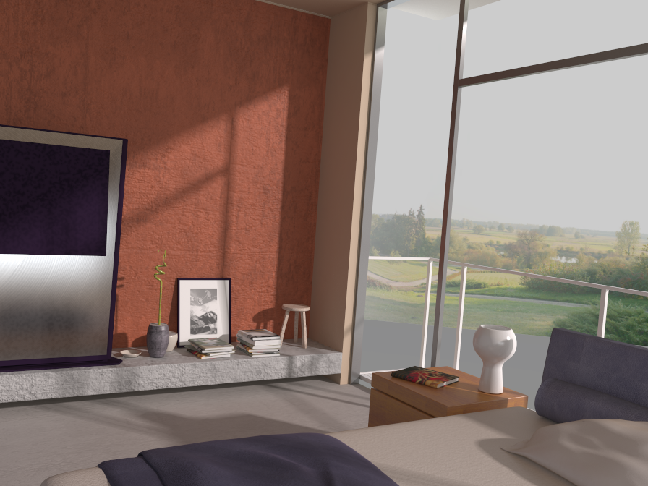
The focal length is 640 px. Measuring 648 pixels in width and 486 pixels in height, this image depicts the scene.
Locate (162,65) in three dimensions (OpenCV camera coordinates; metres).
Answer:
(-1.25, -1.38, 4.97)

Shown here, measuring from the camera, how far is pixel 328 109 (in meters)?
5.68

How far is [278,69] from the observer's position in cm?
547

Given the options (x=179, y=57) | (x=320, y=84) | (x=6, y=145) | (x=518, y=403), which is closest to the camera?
(x=518, y=403)

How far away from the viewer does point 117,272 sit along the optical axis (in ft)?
14.8

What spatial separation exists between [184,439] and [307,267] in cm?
222

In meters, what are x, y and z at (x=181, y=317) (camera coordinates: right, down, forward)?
(-1.15, 0.60, 5.15)

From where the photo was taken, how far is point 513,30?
21221 millimetres

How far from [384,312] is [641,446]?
20.2m

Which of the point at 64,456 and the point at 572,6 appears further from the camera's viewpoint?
the point at 572,6

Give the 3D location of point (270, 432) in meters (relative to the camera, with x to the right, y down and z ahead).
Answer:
(-0.34, 1.22, 4.15)

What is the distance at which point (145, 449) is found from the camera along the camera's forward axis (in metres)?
3.72

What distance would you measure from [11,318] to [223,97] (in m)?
2.34

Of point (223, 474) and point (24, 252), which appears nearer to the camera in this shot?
point (223, 474)

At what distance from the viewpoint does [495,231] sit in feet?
70.8

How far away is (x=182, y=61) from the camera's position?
5.05 meters

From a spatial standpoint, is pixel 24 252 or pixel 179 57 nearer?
pixel 24 252

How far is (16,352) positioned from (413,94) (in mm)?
19221

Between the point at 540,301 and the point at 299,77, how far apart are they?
704 inches

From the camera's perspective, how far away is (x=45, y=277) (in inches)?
167

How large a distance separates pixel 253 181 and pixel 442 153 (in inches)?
674

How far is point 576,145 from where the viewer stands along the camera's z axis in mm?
21094

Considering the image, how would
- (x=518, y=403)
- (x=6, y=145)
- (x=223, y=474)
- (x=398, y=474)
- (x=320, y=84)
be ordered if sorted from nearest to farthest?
(x=223, y=474) → (x=398, y=474) → (x=518, y=403) → (x=6, y=145) → (x=320, y=84)
